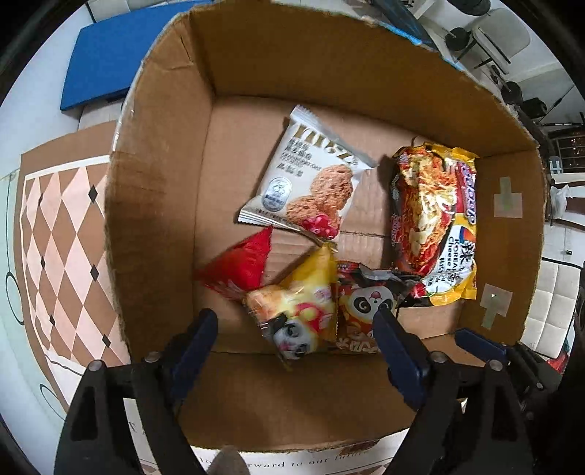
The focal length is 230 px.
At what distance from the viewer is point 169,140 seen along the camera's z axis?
10.4cm

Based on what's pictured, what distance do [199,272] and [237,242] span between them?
40mm

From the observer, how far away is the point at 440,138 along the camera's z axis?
187mm

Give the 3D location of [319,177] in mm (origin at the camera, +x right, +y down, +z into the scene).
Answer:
(18, -51, 156)

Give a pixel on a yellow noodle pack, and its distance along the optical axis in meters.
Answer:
[434, 227], 0.165 meters

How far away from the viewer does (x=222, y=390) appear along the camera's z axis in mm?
139

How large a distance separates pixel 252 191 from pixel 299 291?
8.8 cm

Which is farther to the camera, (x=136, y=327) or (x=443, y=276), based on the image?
(x=443, y=276)

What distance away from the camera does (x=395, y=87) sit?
12.6cm

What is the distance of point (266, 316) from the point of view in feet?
0.471

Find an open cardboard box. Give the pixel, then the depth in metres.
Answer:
(157,190), 0.104 metres

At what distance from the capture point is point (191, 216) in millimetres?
159

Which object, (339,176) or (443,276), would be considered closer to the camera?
(339,176)

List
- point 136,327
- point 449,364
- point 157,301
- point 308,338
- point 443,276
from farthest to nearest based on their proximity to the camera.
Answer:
point 443,276
point 308,338
point 157,301
point 136,327
point 449,364

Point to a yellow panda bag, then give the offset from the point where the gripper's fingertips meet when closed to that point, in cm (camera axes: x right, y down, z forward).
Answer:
(296, 311), offset (0.2, 0.8, 1.8)

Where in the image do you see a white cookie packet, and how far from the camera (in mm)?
(307, 186), 156 mm

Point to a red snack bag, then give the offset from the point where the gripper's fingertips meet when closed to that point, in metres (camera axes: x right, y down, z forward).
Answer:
(238, 268), offset (-0.038, -0.021, 0.020)

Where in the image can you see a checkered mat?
[59, 234]

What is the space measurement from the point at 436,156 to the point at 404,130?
0.157ft

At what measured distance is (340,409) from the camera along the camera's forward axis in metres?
0.129

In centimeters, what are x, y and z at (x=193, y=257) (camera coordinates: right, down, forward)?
(-8.3, 0.7, 17.1)

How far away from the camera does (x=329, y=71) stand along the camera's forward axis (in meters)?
0.121

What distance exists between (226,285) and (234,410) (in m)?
0.091
